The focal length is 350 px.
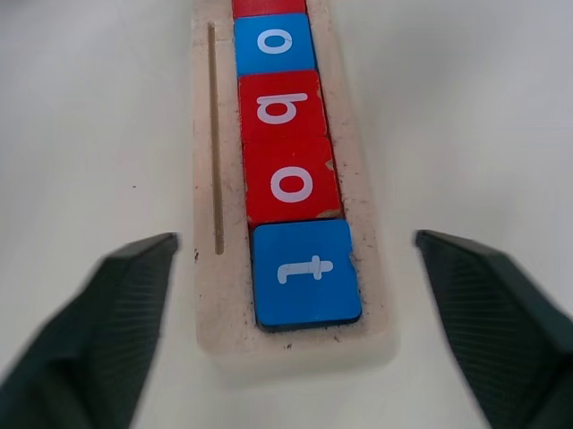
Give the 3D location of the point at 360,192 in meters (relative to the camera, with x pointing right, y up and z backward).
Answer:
(0.027, 0.007, -0.120)

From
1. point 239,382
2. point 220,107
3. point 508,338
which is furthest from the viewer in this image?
point 220,107

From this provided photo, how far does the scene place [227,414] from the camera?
0.329 feet

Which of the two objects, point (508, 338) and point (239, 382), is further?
point (239, 382)

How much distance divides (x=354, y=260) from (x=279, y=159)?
0.043 metres

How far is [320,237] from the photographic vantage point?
0.112 m

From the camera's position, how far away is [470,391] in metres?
0.076

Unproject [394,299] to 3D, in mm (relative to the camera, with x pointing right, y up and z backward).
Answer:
(35, -26, -108)

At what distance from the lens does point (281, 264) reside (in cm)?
10.9

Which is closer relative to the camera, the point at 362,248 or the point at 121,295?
the point at 121,295

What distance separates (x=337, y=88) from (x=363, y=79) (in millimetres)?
15

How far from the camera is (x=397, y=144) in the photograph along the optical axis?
0.133 meters

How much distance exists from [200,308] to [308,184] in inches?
2.09

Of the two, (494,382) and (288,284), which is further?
(288,284)

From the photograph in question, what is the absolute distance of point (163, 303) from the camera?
9.0 cm

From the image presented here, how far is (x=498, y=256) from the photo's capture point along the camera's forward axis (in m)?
0.073

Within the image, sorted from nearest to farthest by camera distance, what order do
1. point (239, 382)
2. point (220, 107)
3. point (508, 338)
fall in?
point (508, 338) → point (239, 382) → point (220, 107)

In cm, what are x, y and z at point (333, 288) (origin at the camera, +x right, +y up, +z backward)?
(1.6, -2.2, -10.6)

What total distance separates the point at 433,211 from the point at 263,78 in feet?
0.272

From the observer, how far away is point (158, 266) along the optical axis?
0.087m

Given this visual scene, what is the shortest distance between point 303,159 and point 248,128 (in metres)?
0.025

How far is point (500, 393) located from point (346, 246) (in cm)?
5.5

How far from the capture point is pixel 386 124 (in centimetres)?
13.7
